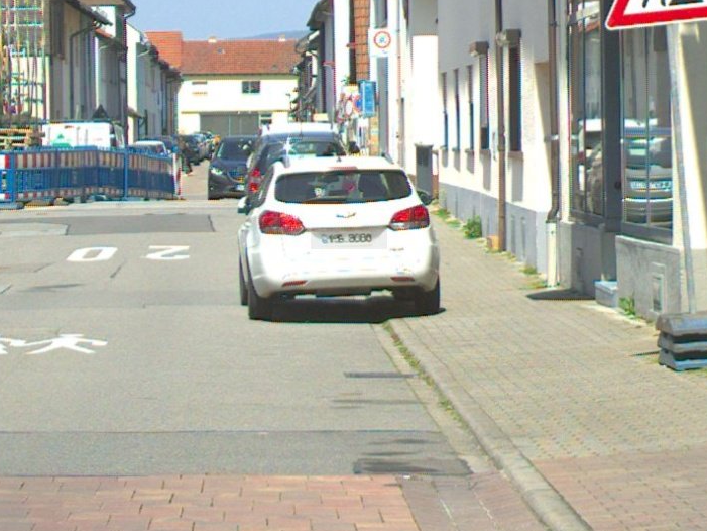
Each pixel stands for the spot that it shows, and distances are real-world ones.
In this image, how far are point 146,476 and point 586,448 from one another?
7.92 feet

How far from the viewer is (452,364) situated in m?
25.2

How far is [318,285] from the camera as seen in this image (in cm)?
3120

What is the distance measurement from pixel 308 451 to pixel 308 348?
987 centimetres

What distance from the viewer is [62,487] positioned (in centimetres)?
1628

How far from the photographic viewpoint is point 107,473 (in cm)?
1674

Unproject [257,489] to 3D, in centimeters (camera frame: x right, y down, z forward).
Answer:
(-44, 103, 1609)

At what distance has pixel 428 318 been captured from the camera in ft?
104

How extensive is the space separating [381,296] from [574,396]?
1114 cm

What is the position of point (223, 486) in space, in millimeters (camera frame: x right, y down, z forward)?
(-613, 1028, 16295)

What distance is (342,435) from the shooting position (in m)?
19.2

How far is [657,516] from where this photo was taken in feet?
47.3

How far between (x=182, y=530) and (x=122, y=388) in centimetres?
878

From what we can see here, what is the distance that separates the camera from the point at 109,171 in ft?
221

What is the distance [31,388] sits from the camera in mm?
22897

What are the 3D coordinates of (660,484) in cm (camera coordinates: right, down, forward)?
(138, 98, 1561)

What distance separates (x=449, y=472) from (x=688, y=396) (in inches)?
148
